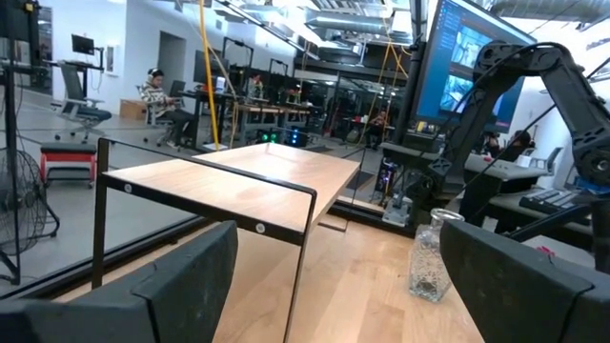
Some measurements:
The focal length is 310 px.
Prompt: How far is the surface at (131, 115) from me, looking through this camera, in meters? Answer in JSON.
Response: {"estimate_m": 4.610}

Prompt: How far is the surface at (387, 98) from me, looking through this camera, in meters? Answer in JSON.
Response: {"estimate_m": 4.263}

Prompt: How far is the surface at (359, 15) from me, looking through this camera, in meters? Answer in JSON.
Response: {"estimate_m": 4.254}

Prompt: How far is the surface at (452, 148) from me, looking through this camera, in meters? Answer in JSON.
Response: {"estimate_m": 0.619}

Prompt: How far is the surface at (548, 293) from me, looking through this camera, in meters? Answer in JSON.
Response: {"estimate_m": 0.063}

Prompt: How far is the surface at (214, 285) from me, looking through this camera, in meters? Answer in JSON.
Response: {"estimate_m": 0.087}

